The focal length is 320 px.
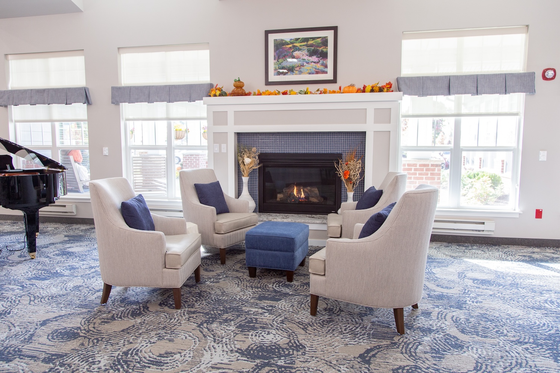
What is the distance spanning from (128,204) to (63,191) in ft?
5.98

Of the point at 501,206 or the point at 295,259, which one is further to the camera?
the point at 501,206

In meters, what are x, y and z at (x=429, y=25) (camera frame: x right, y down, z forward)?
(1.95, -2.10, 4.23)

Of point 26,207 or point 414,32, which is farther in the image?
point 414,32

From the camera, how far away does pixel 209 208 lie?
3.53m

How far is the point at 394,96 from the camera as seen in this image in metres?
4.07

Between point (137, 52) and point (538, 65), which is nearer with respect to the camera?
point (538, 65)

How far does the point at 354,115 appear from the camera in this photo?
426 cm

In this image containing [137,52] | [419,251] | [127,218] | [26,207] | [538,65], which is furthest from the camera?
[137,52]

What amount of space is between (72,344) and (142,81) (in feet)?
13.3

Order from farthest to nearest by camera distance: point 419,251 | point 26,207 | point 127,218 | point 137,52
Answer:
point 137,52 > point 26,207 > point 127,218 > point 419,251

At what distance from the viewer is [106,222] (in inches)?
94.2

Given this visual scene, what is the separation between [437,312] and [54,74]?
6153 mm

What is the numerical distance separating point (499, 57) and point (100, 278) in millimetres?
5309

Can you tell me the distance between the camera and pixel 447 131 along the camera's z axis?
444 centimetres

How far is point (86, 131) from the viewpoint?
5230 millimetres

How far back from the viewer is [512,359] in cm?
186

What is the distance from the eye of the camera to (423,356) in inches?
73.9

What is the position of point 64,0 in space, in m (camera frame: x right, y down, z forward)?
(-3.14, -2.70, 4.70)

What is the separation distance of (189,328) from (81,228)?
3.82 meters

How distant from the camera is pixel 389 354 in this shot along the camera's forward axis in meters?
1.90

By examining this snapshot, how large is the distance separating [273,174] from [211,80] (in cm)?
166

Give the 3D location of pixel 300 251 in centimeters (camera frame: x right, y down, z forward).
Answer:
(19, 61, 304)
